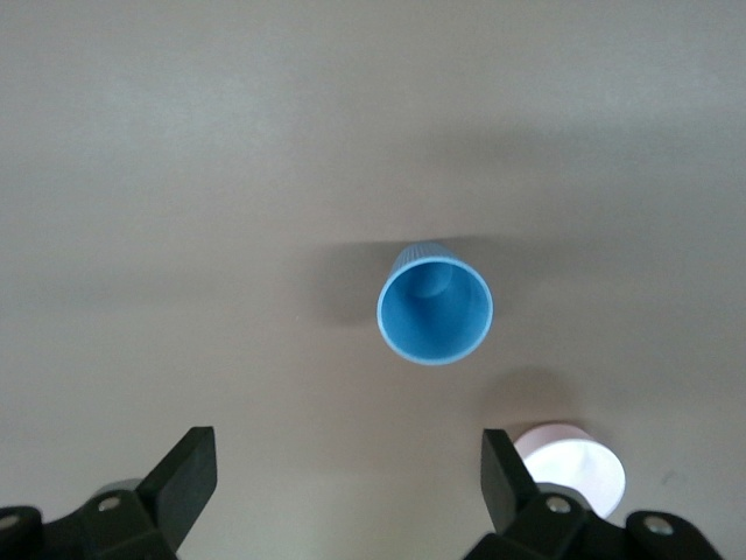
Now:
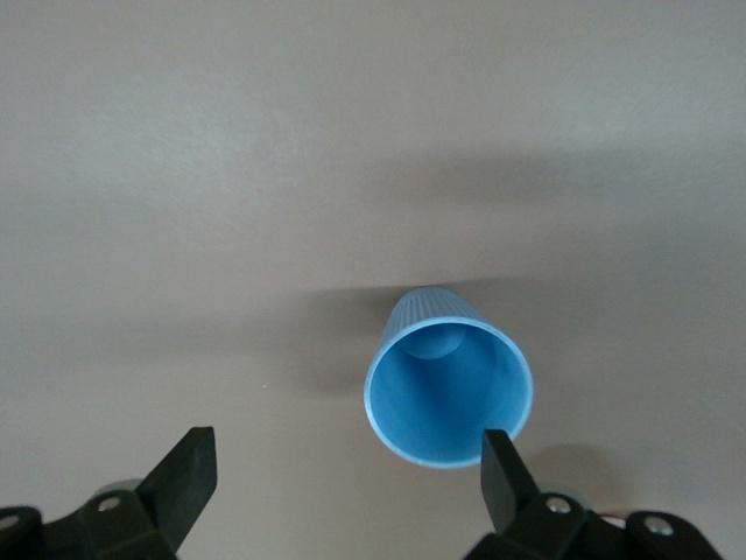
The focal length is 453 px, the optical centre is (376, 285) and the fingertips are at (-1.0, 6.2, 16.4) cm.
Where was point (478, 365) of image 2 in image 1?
[459, 299]
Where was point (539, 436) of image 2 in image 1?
[504, 359]
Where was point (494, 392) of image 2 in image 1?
[468, 317]
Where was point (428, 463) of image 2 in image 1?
[420, 360]
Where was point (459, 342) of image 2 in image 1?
[447, 283]
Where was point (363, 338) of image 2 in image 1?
[371, 281]
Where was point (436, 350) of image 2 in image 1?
[429, 290]
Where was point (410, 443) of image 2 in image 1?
[409, 348]
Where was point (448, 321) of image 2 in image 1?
[437, 260]
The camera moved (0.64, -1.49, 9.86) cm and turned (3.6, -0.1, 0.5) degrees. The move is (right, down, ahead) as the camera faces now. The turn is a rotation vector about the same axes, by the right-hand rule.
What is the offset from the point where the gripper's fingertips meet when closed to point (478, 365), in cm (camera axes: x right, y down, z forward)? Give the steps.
Same point in image 1: (459, 299)
Lens distortion: small
Corrected for the turn = (459, 299) rotated by (-3.6, 0.1, -0.5) degrees = (460, 327)
Shift in y = 327 - 365 = -38 px
Pixels from centre = 327 - 285 = 42 px
Depth = (focal length × move down - pixels from centre × move ahead) / shift = (453 × (-1.49) - 42 × 9.86) / (-38) = (-674.97 - 414.12) / (-38) = -1089.09 / (-38) = 28.7 cm
Right of the camera = (x - centre x) × depth / focal length = (478 - 376) × 28.7 / 453 = 6.5 cm
Down from the camera = (y - centre y) × depth / focal length = (365 - 285) × 28.7 / 453 = 5.1 cm
Offset = (right, down, depth) - fingertips = (6.5, 5.1, 28.7) - (-1.0, 6.2, 16.4) = (7.5, -1.1, 12.3) cm
Between the fingers? no
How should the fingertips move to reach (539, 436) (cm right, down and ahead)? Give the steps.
Same point in image 1: (504, 359)
Lens distortion: small
Corrected for the turn = (504, 359) rotated by (-3.6, 0.1, -0.5) degrees = (507, 387)
Shift in y = 387 - 436 = -49 px
Pixels from centre = 387 - 285 = 102 px
Depth = (focal length × move down - pixels from centre × move ahead) / shift = (453 × (-1.49) - 102 × 9.86) / (-49) = (-674.97 - 1005.72) / (-49) = -1680.69 / (-49) = 34.3 cm
Right of the camera ≈ 12.4 cm
Down from the camera ≈ 11.6 cm
Offset = (right, down, depth) - fingertips = (12.4, 11.6, 34.3) - (-1.0, 6.2, 16.4) = (13.4, 5.4, 17.9) cm
Between the fingers? no
